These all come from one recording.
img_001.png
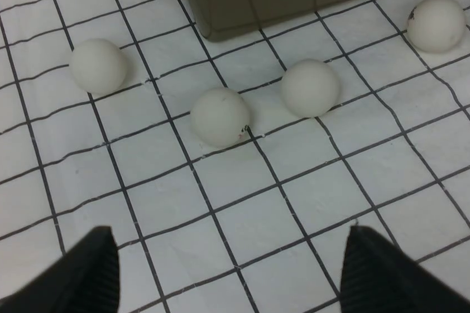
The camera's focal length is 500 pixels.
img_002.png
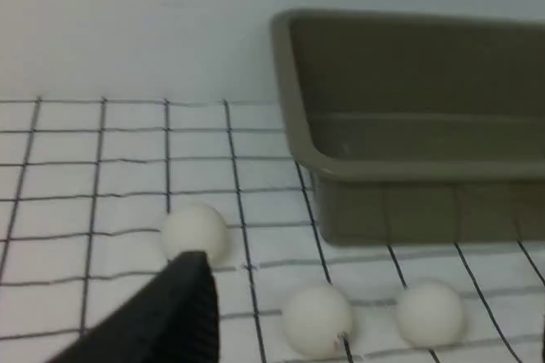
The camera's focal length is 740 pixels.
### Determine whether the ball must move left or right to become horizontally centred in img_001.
Left.

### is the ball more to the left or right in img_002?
Right.

